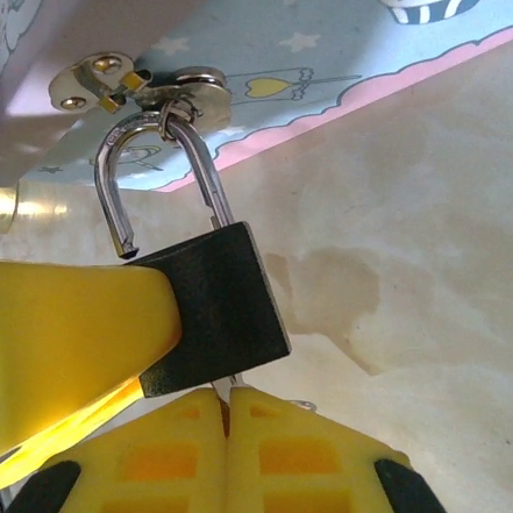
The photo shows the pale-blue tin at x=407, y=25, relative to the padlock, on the right.
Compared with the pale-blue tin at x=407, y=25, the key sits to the left in the photo.
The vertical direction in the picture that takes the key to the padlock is up.
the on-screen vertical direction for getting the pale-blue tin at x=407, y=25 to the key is down
